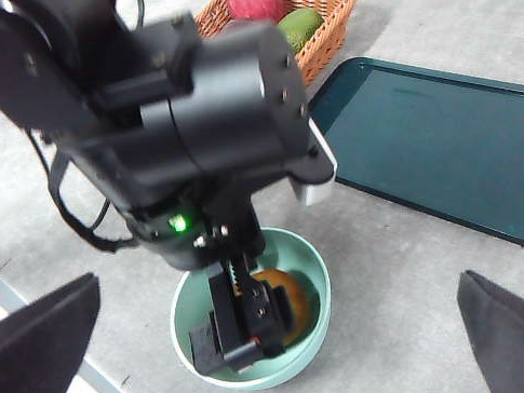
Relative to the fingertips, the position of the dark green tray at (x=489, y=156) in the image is higher.
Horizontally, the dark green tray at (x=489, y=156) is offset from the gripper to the right.
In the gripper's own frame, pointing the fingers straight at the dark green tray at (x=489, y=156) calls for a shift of 18.3cm to the right and 7.0cm down.
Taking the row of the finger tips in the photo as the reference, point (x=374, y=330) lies below it.
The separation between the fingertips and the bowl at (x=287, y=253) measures 24.7cm.
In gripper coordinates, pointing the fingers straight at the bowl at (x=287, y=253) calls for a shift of 0.6cm to the right and 11.9cm down.
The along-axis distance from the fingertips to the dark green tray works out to 29.7cm.
